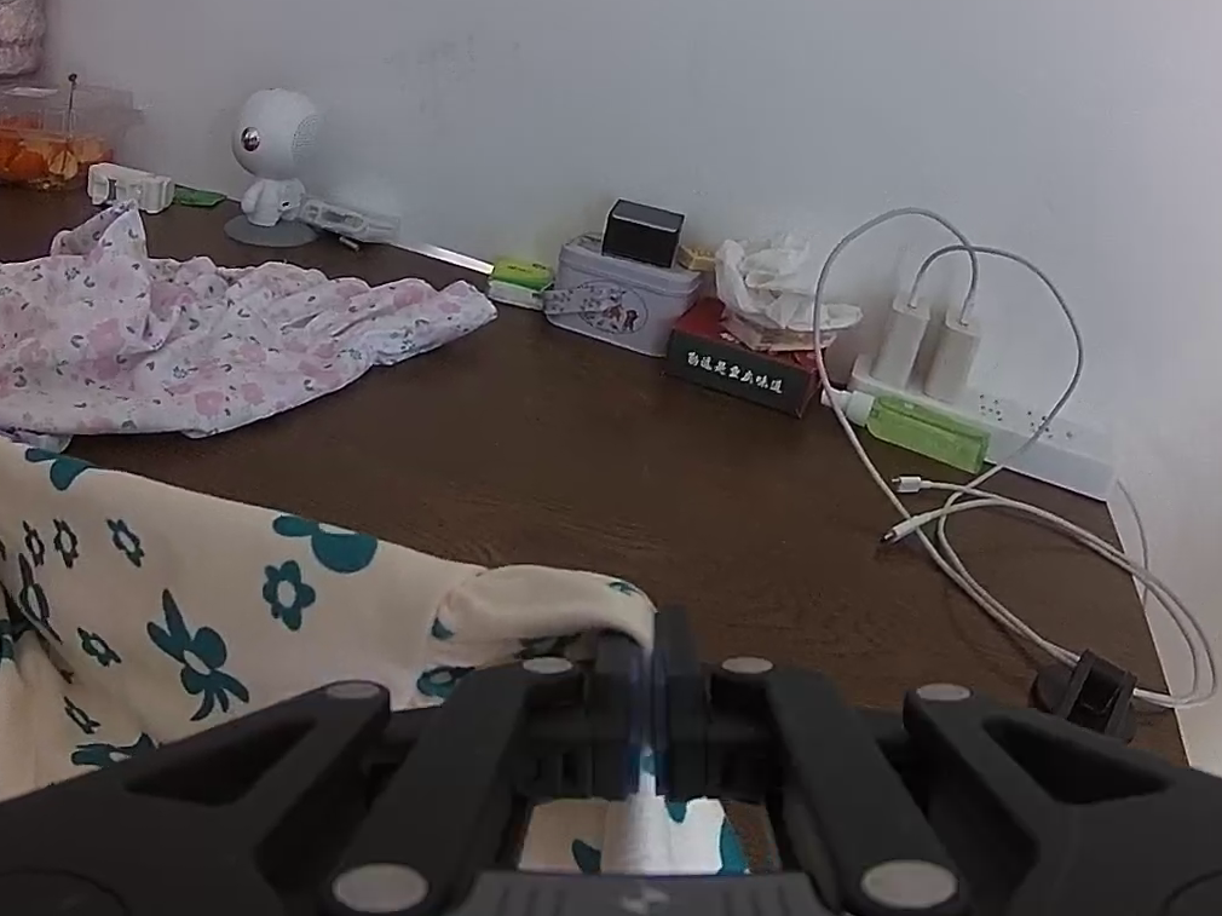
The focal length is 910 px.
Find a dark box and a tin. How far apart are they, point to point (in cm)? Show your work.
Dark box: pixel (748, 359), depth ≈ 63.8 cm
Tin: pixel (627, 300), depth ≈ 67.6 cm
Difference across the image ≈ 9.8 cm
Depth difference = 67.6 - 63.8 = 3.8 cm
Straight-line distance = sqrt(difference across the image^2 + depth difference^2) = sqrt(9.8^2 + 3.8^2) = 10.5 cm
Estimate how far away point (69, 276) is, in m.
0.462
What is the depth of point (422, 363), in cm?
58.7
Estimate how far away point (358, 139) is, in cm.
78.3
